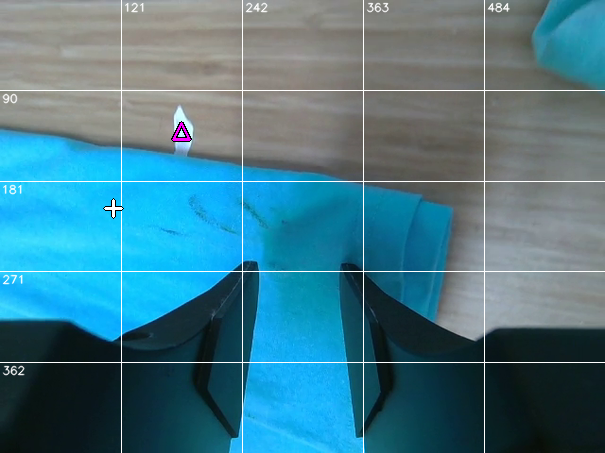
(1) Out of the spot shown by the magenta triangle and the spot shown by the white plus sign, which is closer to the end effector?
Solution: the spot shown by the magenta triangle
